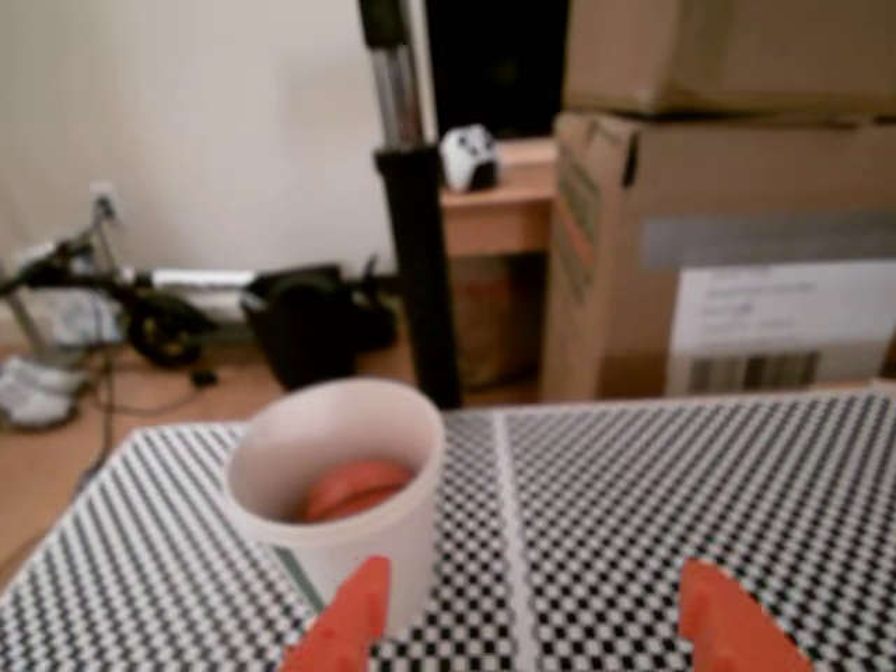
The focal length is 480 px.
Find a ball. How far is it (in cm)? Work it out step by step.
Pixel: (352, 490)
Endpoints: (300, 514), (401, 463)
Size in pixels = sqrt((401 - 300)^2 + (514 - 463)^2) = 113 px
Real size: about 5.4 cm
Depth = focal length * real size / size in pixels = 480 * 5.4 / 113 = 22.9 cm
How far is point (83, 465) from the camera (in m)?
1.08
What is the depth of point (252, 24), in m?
1.01
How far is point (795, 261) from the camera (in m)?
0.40
